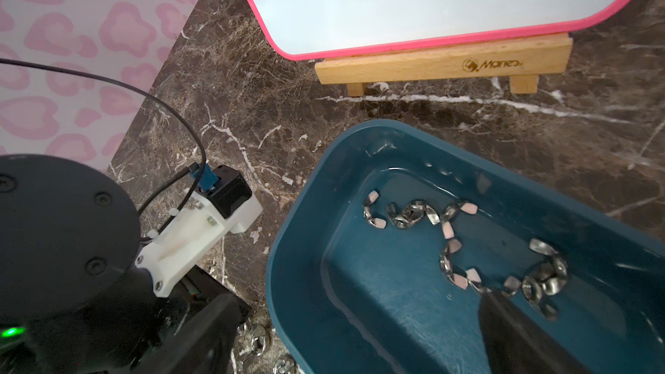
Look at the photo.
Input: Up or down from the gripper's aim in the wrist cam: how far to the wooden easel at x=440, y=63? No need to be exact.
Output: Up 7 cm
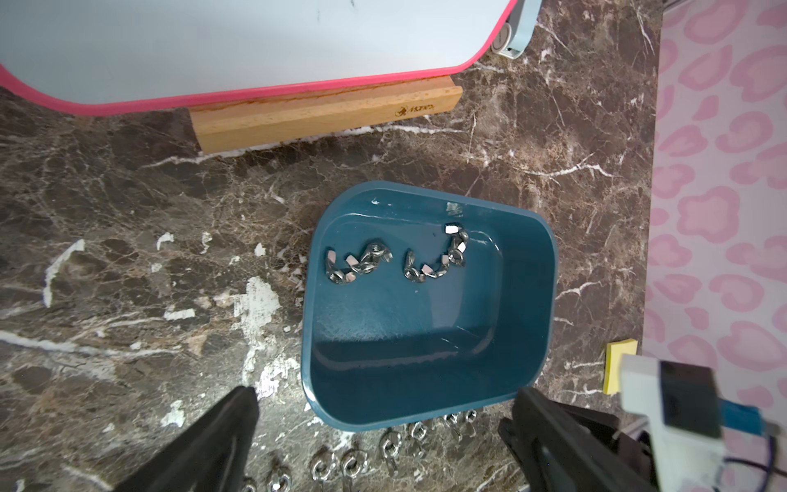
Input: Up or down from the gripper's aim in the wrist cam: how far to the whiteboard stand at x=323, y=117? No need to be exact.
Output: Up 8 cm
